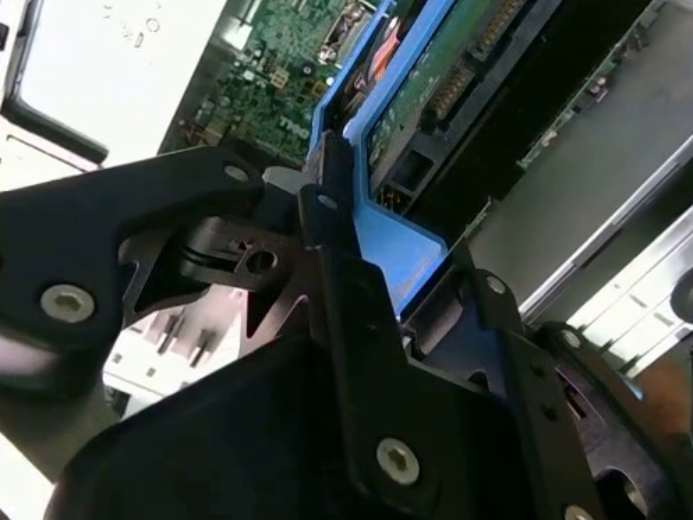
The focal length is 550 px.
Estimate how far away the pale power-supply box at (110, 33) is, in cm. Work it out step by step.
Real size ≈ 7.8 cm
Endpoints: (38, 0), (192, 71)
Apparent size = √((192 - 38)² + (71 - 0)²) = 170 px
Distance = focal length · real size / apparent size = 550 · 7.8 / 170 = 25.2 cm
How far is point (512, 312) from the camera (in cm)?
12.3
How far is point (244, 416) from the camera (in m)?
0.071
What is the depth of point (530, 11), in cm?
11.9
